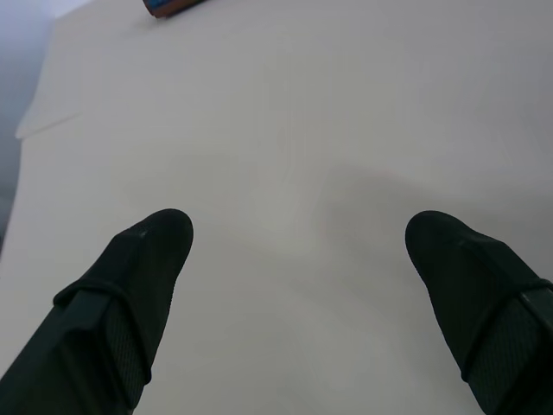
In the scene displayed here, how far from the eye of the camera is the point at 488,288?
67 mm

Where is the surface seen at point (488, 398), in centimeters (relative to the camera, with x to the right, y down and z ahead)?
(4.2, 3.7, 6.6)

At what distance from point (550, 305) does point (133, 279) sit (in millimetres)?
76

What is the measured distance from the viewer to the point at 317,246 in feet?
0.504

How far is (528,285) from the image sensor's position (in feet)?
0.204

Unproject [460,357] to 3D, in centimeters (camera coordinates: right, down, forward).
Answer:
(4.0, 3.3, 7.4)

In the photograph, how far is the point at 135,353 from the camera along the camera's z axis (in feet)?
0.217

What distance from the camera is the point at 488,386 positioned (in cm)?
6.6

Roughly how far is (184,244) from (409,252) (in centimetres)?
6.6

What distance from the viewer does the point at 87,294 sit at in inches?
2.43

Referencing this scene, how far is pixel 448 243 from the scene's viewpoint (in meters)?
0.080

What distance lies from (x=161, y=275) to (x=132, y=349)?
1.9 centimetres

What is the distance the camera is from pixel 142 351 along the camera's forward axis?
68 millimetres

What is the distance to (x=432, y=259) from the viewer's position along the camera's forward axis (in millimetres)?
87

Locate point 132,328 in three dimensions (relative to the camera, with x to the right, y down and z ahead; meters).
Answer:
(-0.028, 0.023, 0.066)
